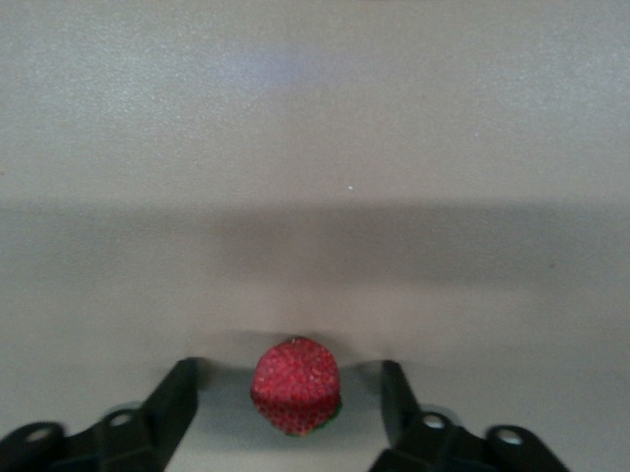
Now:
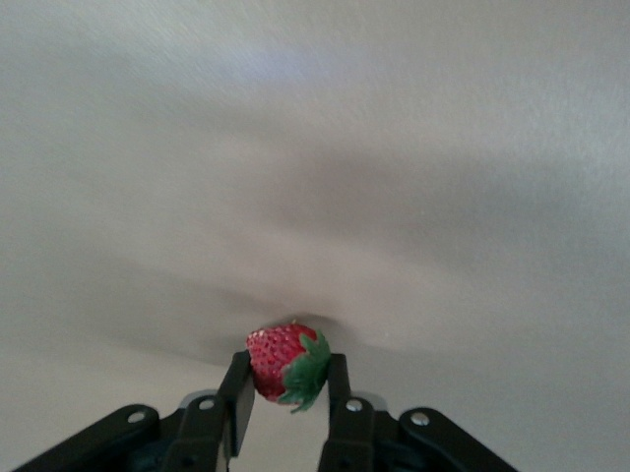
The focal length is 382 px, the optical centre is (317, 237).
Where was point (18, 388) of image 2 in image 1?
[24, 146]
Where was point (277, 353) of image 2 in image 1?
moved
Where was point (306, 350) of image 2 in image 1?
moved
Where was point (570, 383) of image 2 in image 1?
out of view
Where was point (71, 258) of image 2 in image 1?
out of view
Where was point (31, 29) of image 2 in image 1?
out of view
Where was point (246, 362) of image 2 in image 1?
on the gripper
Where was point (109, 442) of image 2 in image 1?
on the gripper
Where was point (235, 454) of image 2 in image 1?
on the gripper
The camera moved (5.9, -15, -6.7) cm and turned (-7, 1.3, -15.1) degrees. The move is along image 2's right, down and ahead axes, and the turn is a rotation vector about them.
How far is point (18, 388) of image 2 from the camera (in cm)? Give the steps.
In image 1: (24, 146)
Lens distortion: small
Without the rotation = (24, 146) rotated by (7, -1.3, 15.1) degrees = (37, 12)
Shift in y = 12 − 388 = -376 px
Pixels from centre = 12 − 237 = -225 px
Depth = (focal length × move down − pixels from centre × move ahead) / shift = (382 × (-15) − (-225) × (-6.7)) / (-376) = (-5730 − 1507.5) / (-376) = -7237.5 / (-376) = 19.2 cm
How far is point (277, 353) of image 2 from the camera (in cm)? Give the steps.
In image 1: it moved, so can't triangulate
Depth by eye ≈ 14.3 cm
